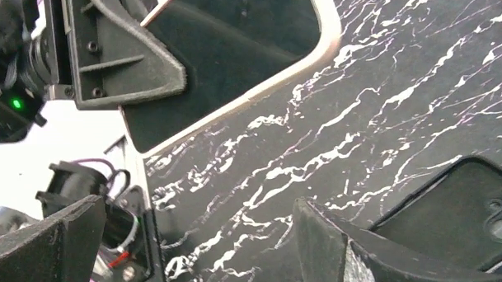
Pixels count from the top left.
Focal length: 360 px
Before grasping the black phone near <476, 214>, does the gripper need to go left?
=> No
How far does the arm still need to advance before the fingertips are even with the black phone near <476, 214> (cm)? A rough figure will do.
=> Approximately 5 centimetres.
